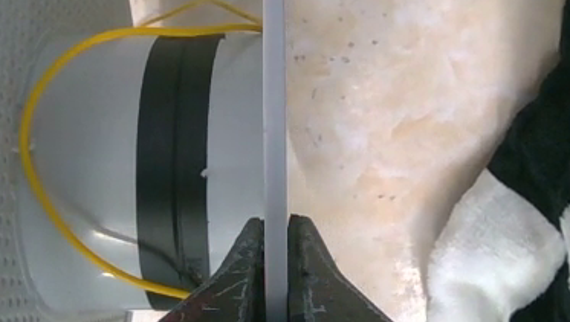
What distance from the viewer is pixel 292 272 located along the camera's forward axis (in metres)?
0.108

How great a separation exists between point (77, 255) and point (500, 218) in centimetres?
18.5

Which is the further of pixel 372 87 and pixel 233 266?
pixel 372 87

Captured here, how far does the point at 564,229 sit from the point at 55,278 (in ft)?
0.592

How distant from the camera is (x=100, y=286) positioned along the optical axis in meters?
0.173

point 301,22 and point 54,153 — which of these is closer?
point 54,153

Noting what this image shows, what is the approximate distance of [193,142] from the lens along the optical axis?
0.160m

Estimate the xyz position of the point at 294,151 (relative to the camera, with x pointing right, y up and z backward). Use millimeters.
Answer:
(5, 5, -321)

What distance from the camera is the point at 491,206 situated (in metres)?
0.287

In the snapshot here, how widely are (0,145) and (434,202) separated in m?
0.221

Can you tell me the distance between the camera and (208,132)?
160mm

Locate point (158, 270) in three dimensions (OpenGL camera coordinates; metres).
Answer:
(-0.032, -0.027, -0.168)

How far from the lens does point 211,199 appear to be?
16.0 centimetres

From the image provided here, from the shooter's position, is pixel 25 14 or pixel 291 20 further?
pixel 291 20

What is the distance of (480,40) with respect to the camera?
27.6 centimetres

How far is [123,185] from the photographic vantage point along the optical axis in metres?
0.163

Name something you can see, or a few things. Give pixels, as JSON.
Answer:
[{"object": "thin yellow cable", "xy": [25, 130]}]
